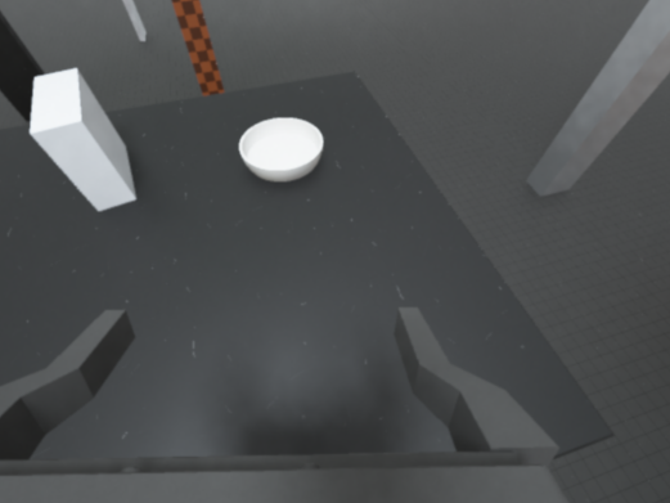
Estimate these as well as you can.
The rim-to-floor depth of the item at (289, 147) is 0.019 meters.
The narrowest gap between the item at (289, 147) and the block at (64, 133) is 0.135 meters.
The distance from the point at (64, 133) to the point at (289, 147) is 0.239 meters.
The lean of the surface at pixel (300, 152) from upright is 90°.
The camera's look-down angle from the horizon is 55°.
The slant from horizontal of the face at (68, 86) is 0°.
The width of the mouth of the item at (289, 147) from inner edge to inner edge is 0.101 meters.
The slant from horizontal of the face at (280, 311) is 0°.
